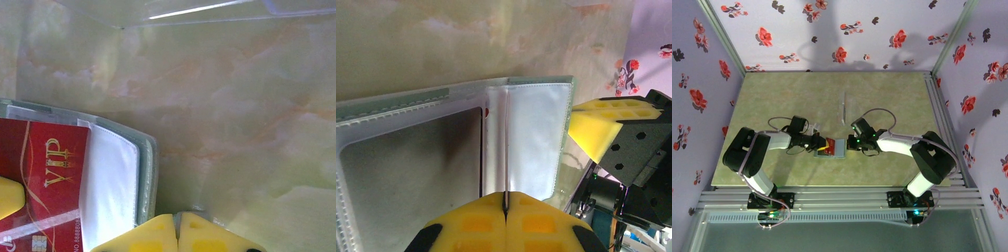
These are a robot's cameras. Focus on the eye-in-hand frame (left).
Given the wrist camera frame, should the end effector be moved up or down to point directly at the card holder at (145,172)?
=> up
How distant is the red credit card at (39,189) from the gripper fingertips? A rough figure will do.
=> 9 cm
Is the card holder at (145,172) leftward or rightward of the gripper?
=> left
